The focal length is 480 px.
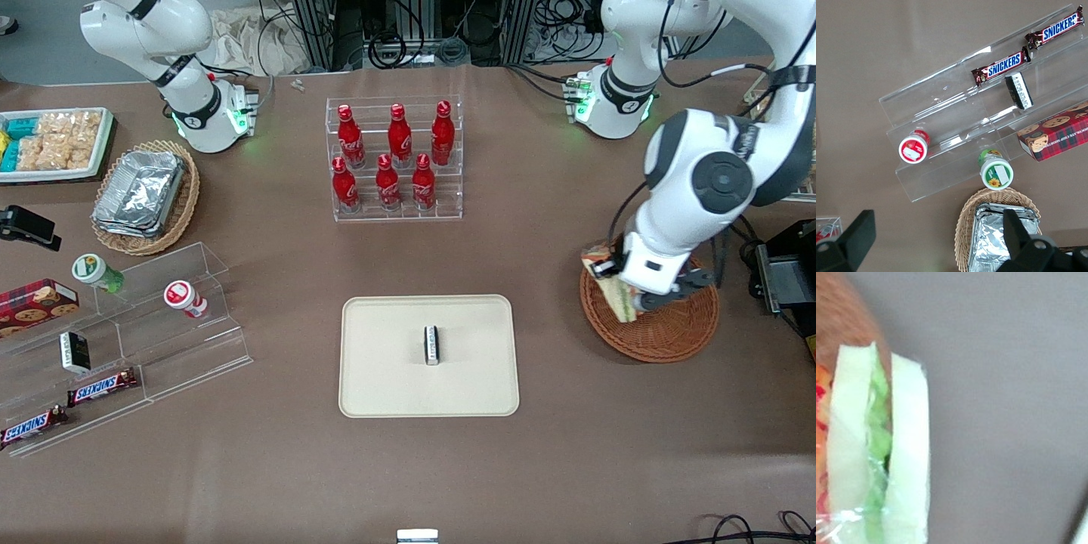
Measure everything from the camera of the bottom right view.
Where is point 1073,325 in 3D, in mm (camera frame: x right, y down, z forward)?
(87, -58, 364)

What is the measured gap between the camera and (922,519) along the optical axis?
115 mm

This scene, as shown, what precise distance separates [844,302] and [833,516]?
213 mm

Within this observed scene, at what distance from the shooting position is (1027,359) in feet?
1.196

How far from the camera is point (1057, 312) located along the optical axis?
0.362 metres

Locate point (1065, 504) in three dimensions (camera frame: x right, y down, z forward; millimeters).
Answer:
(89, 77, 377)

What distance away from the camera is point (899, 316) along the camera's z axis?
35.7 centimetres

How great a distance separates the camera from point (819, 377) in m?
0.121

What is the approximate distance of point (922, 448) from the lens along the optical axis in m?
0.120

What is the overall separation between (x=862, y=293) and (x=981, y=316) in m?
0.087

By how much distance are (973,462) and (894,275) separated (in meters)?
0.149

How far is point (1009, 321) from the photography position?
1.185 feet

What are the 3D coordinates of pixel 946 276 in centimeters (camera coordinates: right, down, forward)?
(-0.5, -9.2, 35.6)

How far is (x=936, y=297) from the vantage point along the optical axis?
35.7 cm

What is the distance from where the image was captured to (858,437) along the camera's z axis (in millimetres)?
115

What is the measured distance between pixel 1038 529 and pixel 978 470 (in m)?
0.069

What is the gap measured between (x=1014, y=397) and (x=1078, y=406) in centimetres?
4.9
